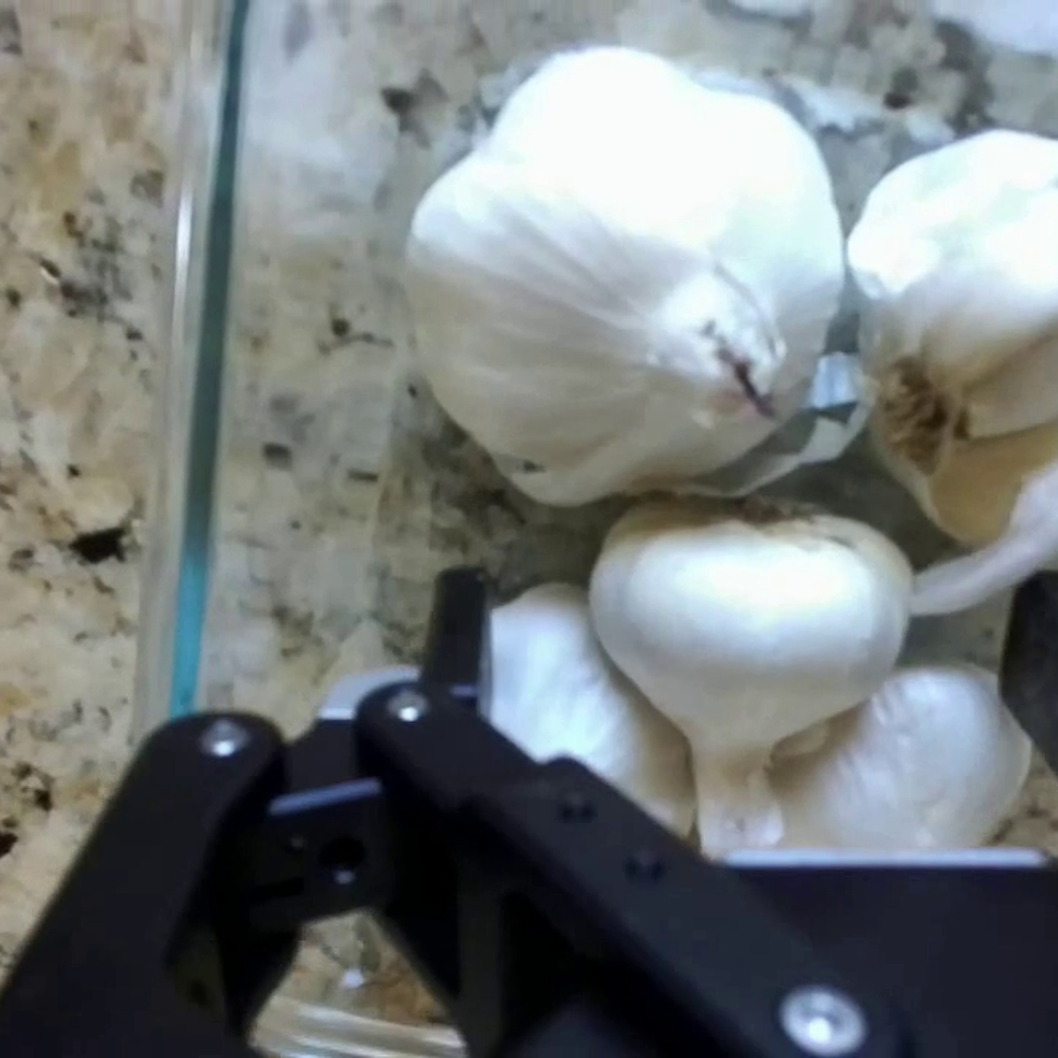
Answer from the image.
camera range to the garlic bulb at (626, 254): 13 cm.
the garlic bulb at (626, 254) width estimate: 6 cm.
